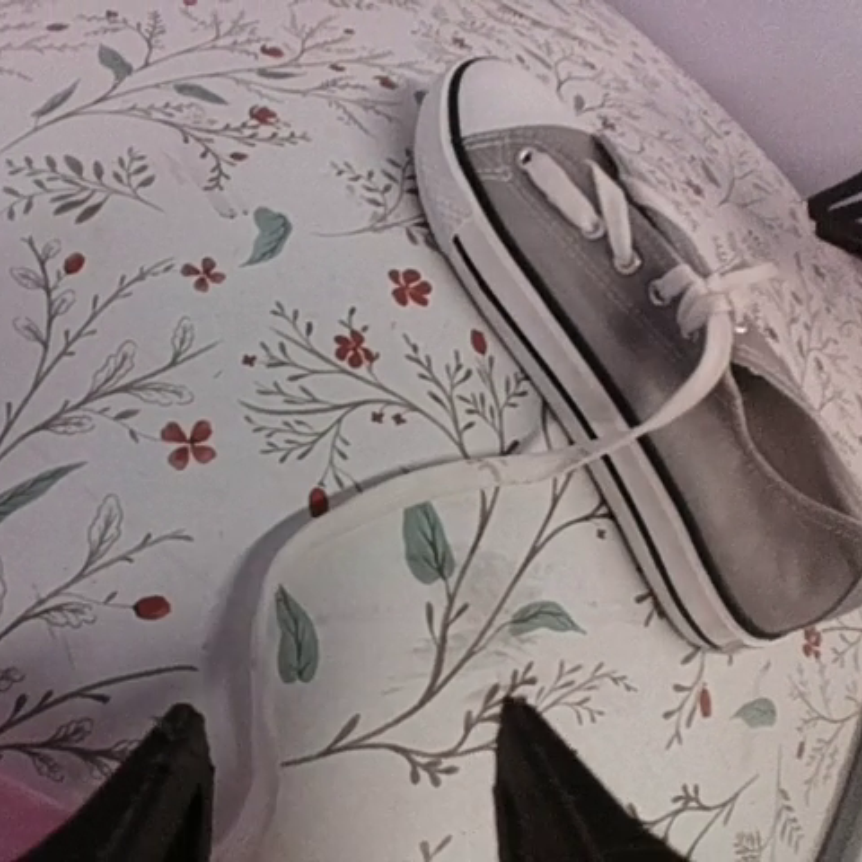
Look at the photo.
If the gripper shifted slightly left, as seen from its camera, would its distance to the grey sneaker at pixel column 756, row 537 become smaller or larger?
Larger.

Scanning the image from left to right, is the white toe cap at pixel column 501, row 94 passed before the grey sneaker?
Yes.

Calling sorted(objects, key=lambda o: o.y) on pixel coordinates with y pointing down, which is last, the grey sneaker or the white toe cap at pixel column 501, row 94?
The grey sneaker.

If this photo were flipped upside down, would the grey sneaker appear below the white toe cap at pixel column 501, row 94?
No.

